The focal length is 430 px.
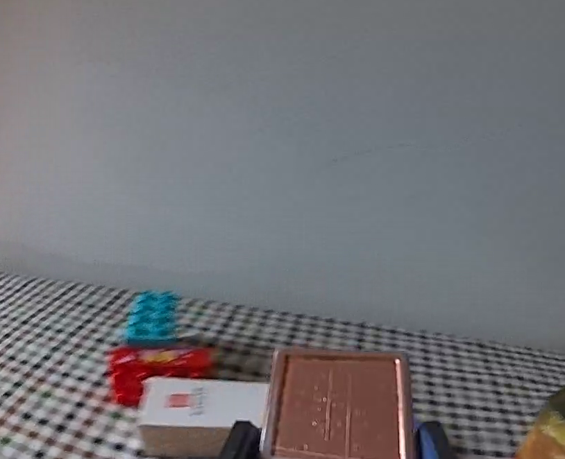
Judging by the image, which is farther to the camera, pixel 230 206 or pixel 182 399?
pixel 230 206

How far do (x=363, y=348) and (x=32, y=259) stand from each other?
0.423m

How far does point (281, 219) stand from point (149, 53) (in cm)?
22.3

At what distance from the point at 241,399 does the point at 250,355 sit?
0.107m

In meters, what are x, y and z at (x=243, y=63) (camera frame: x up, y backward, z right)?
(0.161, -0.398, -0.040)

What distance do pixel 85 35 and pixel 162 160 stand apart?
0.179 meters

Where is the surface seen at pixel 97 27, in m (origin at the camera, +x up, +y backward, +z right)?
(0.228, -0.409, -0.204)

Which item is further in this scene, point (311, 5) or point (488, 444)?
point (311, 5)

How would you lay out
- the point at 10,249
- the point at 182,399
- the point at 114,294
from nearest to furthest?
the point at 182,399
the point at 114,294
the point at 10,249

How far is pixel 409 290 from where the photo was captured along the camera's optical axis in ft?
1.408

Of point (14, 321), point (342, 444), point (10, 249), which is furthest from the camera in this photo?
point (10, 249)

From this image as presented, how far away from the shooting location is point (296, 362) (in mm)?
137

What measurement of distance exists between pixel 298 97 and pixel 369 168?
0.096 m

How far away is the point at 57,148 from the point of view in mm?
453

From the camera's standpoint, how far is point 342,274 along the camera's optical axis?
43.7cm

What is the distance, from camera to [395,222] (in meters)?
0.414

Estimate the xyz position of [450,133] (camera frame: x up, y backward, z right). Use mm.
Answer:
(95, -382, 153)

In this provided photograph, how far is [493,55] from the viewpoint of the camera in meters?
0.353

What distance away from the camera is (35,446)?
22.0 cm

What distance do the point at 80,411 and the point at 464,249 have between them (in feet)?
1.217

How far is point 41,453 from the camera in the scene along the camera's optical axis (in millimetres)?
216

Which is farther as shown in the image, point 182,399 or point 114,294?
point 114,294

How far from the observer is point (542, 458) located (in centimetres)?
20.0
